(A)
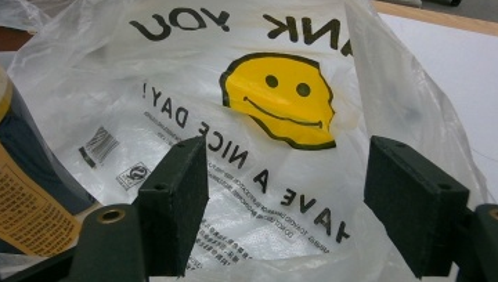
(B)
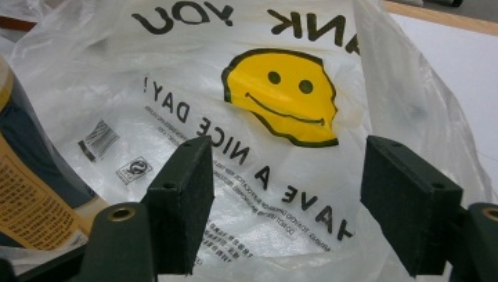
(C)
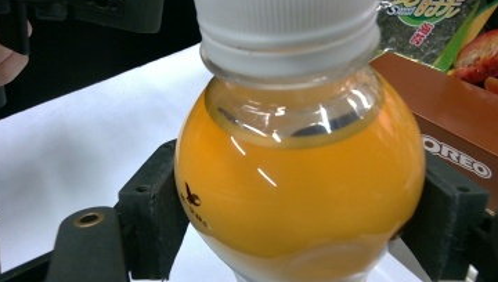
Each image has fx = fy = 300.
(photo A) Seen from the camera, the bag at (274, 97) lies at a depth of 23.6 centimetres.
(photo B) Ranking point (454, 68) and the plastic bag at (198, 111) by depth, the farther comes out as point (454, 68).
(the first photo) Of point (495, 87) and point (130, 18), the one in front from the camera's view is point (130, 18).
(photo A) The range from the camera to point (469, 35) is 33.6 centimetres.
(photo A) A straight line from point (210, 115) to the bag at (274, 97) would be 5.4 centimetres long.
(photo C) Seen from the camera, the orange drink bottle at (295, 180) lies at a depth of 5.7 centimetres.
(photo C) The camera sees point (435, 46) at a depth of 23.7 centimetres.
